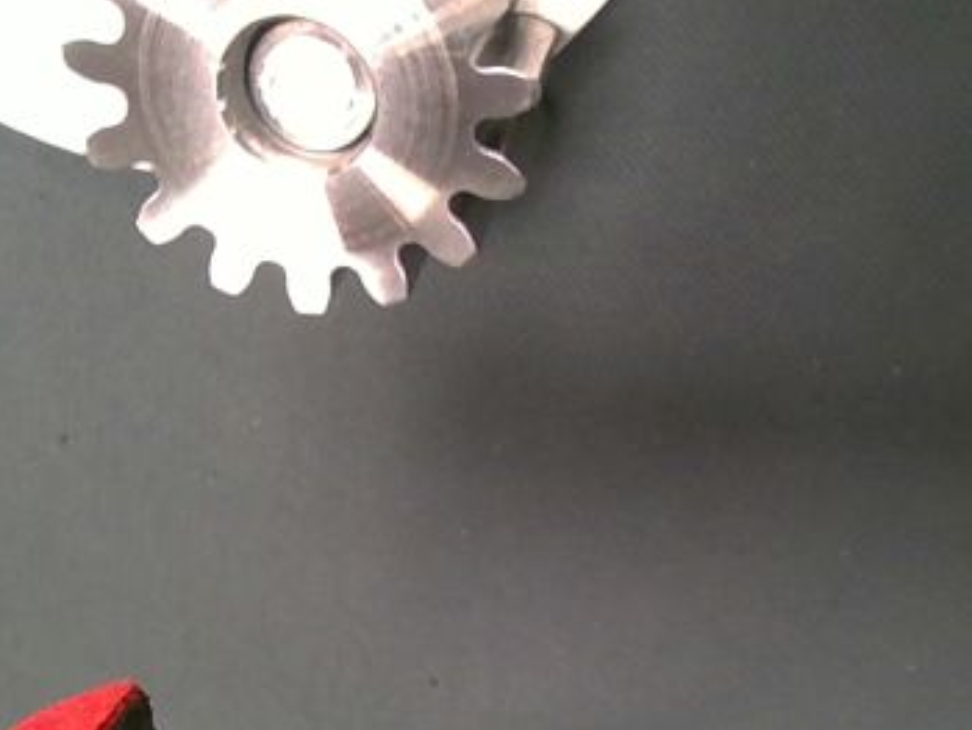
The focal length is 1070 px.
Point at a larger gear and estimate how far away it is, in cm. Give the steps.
Pixel: (304, 92)
Endpoints: (128, 102), (545, 54)
Size in the image = √((545 - 128)² + (102 - 54)²) = 420 px
Physical size ≈ 4.9 cm
Distance from the camera = focal length × physical size / size in the image = 1070 × 4.9 / 420 = 12.5 cm
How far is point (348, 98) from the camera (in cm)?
12.1
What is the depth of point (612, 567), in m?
0.19
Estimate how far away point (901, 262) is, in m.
0.15
